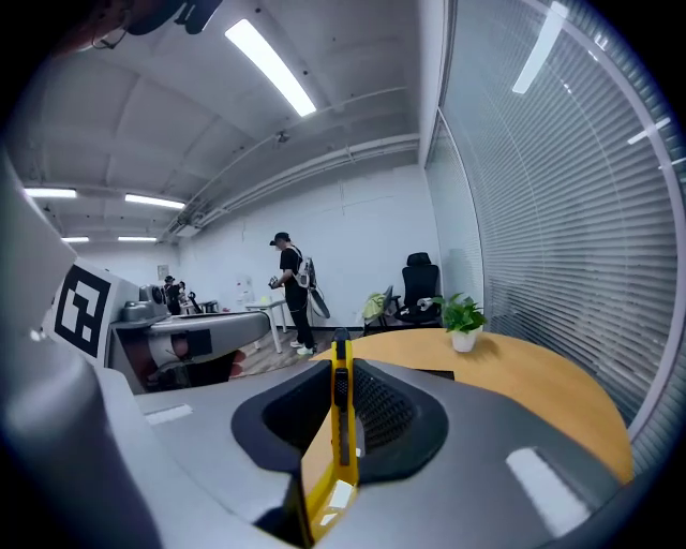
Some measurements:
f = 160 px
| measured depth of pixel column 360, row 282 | 2.6 meters. |
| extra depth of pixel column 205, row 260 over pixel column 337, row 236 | 1.2 meters. |
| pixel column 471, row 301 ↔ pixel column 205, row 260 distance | 5.6 meters. |
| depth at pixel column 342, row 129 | 2.0 meters. |
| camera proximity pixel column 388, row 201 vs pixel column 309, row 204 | Pixel column 388, row 201. |
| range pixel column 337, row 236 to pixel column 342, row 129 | 1.8 meters. |
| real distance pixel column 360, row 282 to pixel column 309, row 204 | 1.7 meters. |
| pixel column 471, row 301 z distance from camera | 0.5 meters. |
